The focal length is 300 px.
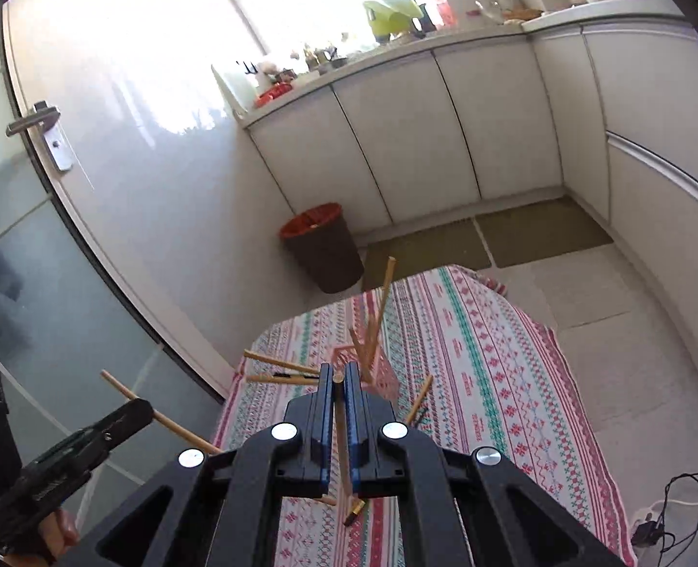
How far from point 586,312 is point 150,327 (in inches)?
40.89

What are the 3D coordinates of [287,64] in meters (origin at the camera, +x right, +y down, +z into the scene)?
(-0.334, -1.253, 1.342)

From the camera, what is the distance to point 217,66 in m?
0.938

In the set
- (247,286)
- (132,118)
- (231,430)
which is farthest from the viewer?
(247,286)

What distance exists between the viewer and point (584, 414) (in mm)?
275

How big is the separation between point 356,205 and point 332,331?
31.17 inches

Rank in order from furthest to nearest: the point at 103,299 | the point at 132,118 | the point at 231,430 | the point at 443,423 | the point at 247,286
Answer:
the point at 247,286 → the point at 132,118 → the point at 231,430 → the point at 103,299 → the point at 443,423

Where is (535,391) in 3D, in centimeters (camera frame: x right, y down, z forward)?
(25.3, 14.1, 32.6)

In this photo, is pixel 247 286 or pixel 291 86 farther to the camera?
pixel 291 86

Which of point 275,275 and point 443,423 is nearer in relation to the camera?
point 443,423

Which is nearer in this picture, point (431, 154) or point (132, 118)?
point (132, 118)

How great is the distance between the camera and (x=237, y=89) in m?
1.040

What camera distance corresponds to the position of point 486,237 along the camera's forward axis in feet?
3.542

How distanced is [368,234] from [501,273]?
640 millimetres

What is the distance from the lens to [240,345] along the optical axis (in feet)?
2.744

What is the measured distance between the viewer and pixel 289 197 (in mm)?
1275

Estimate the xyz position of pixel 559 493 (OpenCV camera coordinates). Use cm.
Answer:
(24.0, 22.8, 20.7)

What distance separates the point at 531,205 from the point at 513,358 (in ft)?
3.363

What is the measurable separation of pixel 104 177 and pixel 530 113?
138.2 cm

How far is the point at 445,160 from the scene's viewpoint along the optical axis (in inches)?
42.06

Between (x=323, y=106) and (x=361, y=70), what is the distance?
0.684ft

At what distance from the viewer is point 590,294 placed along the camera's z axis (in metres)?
0.660

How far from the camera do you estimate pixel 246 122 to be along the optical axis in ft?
3.469
